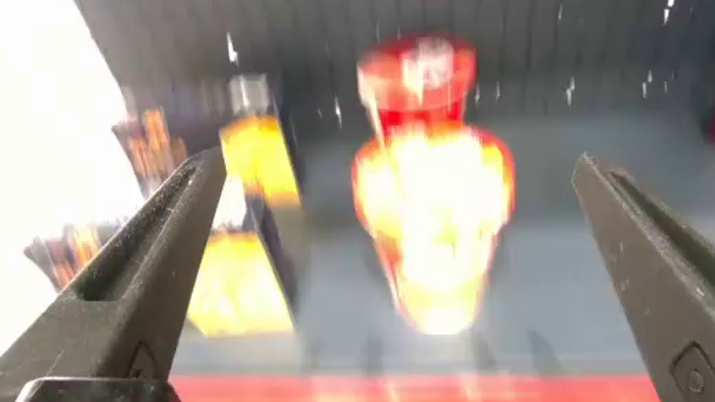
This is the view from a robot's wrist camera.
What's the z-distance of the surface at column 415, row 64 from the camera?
Close to 0.349 m.
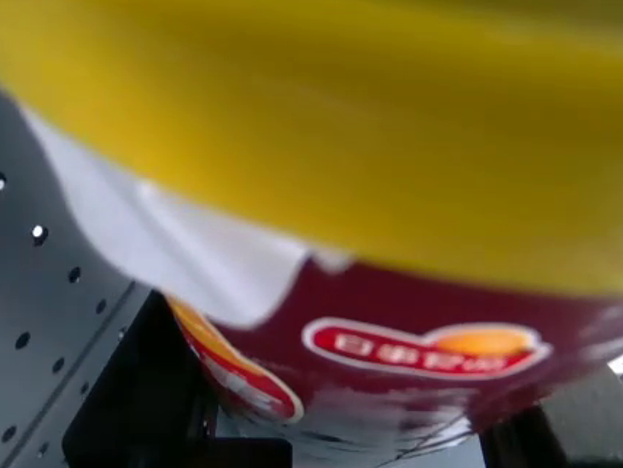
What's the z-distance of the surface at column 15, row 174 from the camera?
Close to 0.116 m.
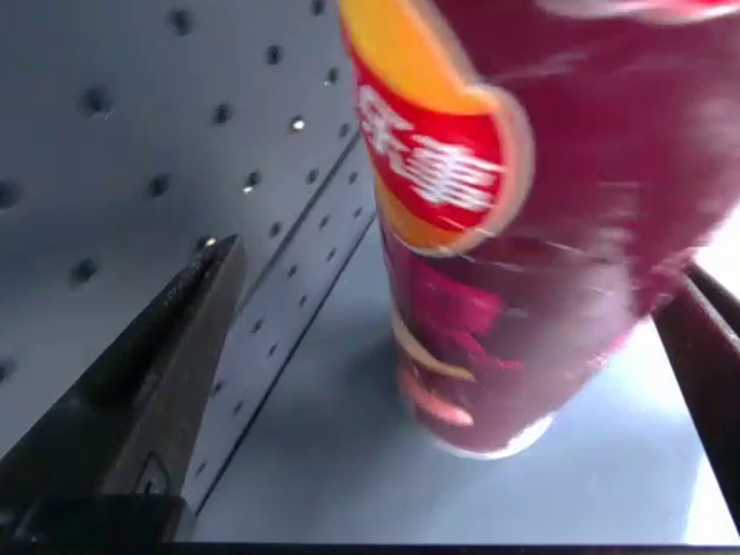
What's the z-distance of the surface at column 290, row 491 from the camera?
Close to 0.169 m.
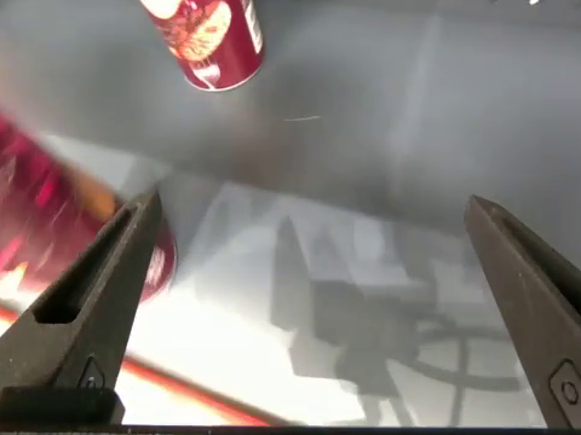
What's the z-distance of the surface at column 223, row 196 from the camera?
Close to 0.265 m.
